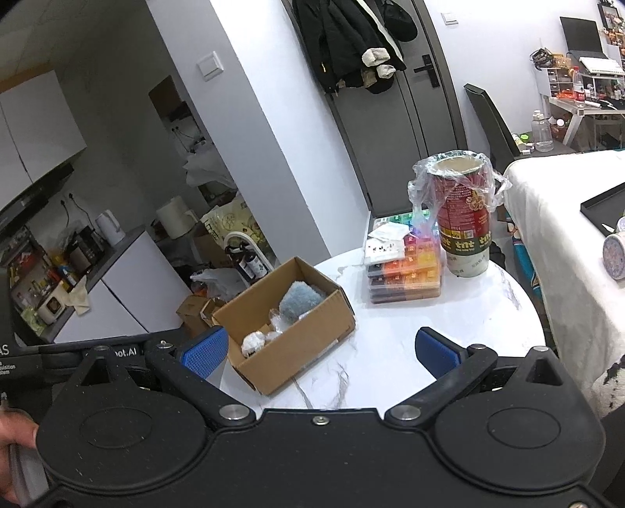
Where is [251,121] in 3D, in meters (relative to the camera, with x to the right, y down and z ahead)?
(-0.247, -0.488, 0.942)

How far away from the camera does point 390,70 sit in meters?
1.290

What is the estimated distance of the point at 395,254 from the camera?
1.675 feet

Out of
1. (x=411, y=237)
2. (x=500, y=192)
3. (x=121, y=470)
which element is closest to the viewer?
(x=121, y=470)

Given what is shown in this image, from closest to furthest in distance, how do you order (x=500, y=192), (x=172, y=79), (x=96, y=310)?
(x=500, y=192) < (x=96, y=310) < (x=172, y=79)

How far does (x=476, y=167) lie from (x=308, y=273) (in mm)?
349

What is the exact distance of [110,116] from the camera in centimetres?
175.5

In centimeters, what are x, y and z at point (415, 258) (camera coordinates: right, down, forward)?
(16.7, 0.1, 49.3)

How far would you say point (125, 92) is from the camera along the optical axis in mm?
1625

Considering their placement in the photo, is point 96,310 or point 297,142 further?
point 96,310

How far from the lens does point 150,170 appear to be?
202.3 centimetres

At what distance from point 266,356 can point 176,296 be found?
170.9 centimetres

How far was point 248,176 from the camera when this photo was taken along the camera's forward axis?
108.9 centimetres

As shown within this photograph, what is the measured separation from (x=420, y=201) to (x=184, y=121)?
293.9cm

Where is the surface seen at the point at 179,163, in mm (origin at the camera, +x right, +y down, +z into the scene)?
(-1093, -737, 1985)

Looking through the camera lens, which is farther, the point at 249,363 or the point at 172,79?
the point at 172,79

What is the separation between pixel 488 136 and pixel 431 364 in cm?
184.7

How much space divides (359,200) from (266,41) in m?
1.179

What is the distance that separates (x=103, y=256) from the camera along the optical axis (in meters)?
1.547

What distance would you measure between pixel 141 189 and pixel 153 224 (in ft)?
1.126

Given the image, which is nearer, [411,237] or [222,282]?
[411,237]

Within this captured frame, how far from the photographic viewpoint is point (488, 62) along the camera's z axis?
1.242 meters

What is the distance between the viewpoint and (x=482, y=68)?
50.54 inches
